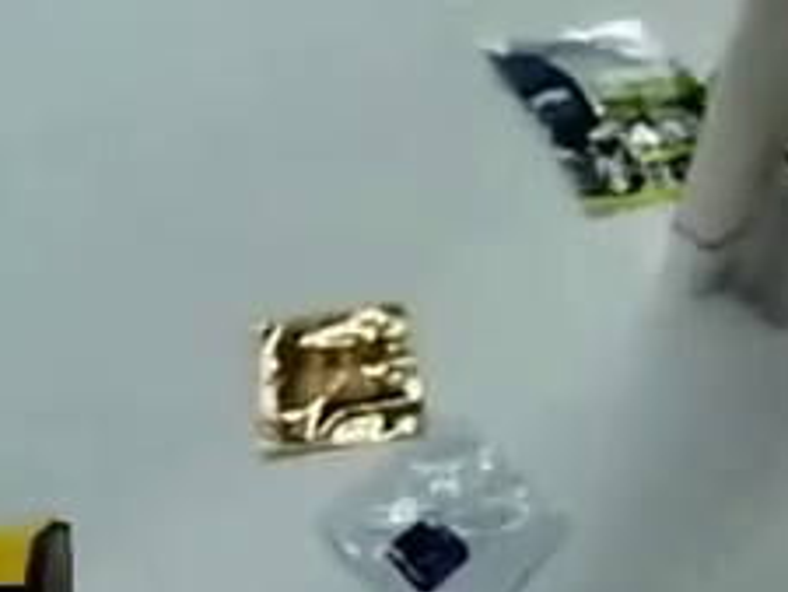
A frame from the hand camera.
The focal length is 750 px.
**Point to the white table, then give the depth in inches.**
(x=120, y=85), 16.9 inches

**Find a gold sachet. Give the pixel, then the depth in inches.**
(x=341, y=376), 11.2 inches

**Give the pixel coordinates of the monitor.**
I can't answer that: there isn't a monitor in the photo.

